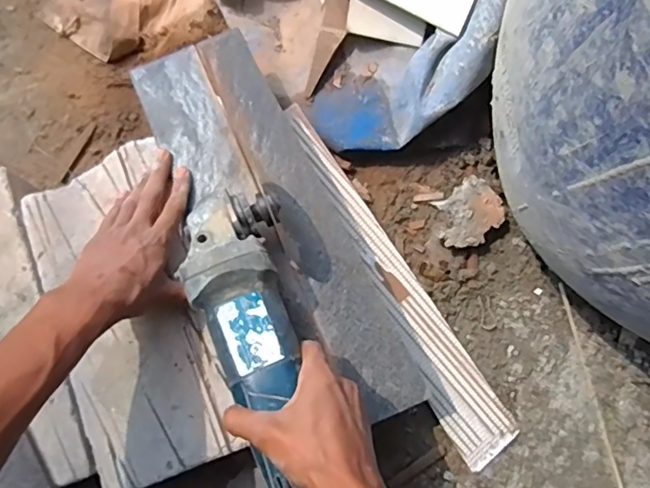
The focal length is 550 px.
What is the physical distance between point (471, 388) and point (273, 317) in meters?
0.23

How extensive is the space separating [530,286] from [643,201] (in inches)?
10.86

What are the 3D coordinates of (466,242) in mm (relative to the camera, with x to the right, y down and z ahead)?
(140, -1, 541)

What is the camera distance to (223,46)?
0.54m

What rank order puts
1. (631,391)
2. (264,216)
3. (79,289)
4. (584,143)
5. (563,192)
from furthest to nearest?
(631,391), (264,216), (79,289), (563,192), (584,143)

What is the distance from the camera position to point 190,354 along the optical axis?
495 mm

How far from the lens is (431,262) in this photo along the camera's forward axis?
0.56m

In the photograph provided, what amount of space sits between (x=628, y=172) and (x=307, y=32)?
0.41 m

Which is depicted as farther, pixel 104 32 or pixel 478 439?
pixel 104 32

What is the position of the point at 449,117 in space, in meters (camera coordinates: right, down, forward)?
(0.127, -0.129, 0.557)

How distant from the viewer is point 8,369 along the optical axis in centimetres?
35.1

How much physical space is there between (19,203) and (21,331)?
197 millimetres

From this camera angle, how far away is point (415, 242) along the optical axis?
0.58 meters

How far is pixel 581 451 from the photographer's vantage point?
518 millimetres

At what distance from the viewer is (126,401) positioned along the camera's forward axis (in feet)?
1.61

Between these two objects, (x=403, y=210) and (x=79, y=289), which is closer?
(x=79, y=289)

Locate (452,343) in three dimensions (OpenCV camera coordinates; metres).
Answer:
(0.126, 0.098, 0.542)

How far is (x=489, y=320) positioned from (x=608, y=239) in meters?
0.23

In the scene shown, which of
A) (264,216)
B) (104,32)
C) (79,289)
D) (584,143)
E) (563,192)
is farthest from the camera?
(104,32)

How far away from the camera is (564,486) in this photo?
0.52 meters

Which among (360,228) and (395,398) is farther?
(360,228)

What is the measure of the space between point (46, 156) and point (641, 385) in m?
0.66

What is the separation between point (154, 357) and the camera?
49.6 centimetres
